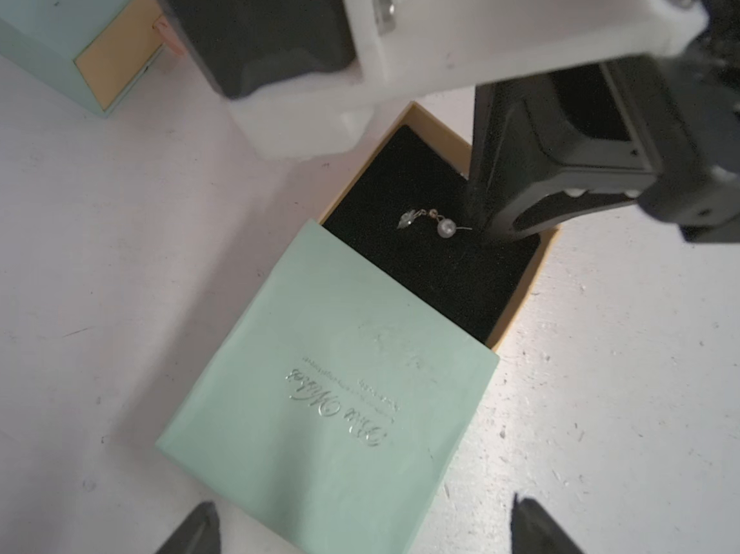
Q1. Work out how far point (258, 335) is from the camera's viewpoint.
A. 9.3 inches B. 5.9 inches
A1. B. 5.9 inches

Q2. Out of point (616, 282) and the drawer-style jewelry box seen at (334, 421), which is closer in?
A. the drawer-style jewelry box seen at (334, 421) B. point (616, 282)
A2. A. the drawer-style jewelry box seen at (334, 421)

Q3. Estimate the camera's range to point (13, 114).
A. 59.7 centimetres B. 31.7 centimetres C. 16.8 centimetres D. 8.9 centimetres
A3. C. 16.8 centimetres

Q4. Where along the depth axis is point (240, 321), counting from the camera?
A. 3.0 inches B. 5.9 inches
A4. B. 5.9 inches

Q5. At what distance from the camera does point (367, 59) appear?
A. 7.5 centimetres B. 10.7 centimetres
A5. A. 7.5 centimetres

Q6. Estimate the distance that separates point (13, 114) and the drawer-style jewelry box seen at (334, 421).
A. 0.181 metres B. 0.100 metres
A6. A. 0.181 metres

